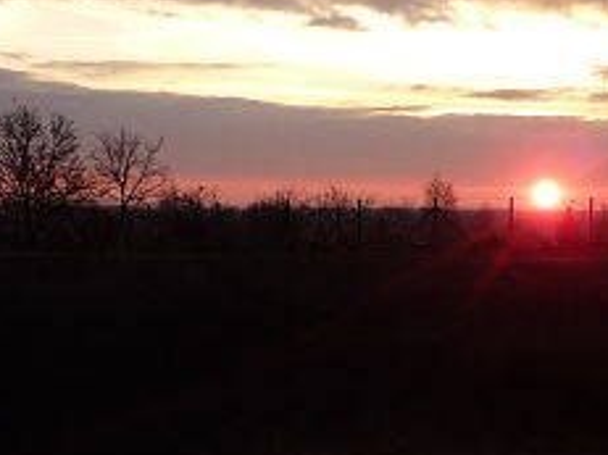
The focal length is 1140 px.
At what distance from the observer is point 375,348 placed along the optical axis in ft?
84.4

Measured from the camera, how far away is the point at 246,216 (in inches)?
1872

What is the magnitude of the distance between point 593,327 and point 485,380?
13.1ft

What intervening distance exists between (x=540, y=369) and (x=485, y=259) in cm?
885

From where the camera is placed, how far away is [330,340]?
87.9 ft

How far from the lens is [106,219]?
4758cm

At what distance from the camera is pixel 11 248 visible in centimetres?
4262

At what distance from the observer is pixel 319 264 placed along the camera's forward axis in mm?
31480

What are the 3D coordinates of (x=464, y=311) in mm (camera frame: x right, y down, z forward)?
(3930, 2064, 28002)

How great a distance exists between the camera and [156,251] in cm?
3732

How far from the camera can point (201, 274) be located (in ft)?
98.8

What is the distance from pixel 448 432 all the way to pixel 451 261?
11.1m

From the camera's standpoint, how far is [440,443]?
20.6m

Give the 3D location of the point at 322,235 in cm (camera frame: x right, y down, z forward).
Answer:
(71, 31, 4441)

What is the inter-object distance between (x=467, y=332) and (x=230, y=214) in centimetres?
2305

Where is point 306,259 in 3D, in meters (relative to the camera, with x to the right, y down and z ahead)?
(0.07, 0.89, 32.02)
